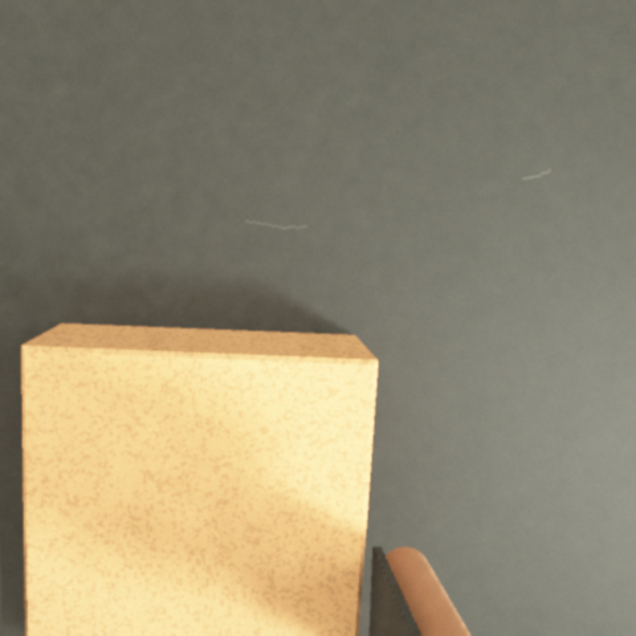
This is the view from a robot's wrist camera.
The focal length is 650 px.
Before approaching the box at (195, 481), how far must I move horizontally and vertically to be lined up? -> Right: 0.3 cm and up: 2.4 cm
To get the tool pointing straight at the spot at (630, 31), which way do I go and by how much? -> Right: 8.6 cm and up: 10.7 cm
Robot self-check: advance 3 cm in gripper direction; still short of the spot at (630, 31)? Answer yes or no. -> No
